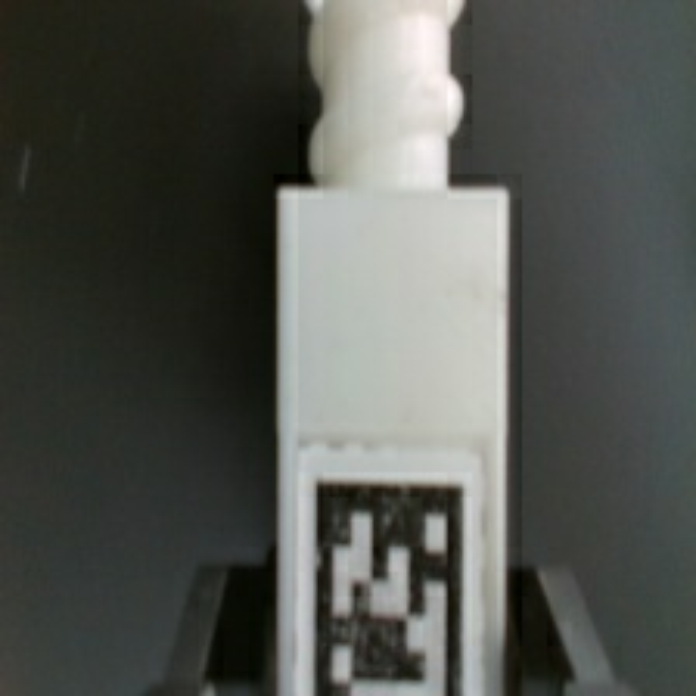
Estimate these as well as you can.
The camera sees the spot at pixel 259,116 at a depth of 10 centimetres.
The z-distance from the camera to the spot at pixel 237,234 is 10 centimetres.
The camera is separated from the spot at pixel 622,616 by 13 centimetres.
